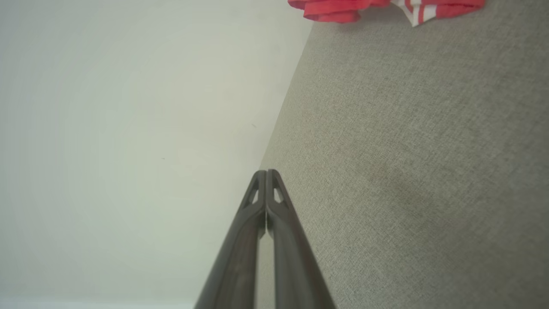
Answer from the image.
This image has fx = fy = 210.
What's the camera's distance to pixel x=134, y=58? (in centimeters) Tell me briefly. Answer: The camera is separated from pixel x=134, y=58 by 44.4 centimeters.
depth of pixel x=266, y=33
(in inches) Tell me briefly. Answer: The range from the camera to pixel x=266, y=33 is 18.6 inches.
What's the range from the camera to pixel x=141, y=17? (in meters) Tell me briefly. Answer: The camera is separated from pixel x=141, y=17 by 0.410 meters.
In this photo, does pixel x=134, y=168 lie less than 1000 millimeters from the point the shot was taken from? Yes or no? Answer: yes
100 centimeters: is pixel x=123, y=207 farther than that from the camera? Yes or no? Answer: no
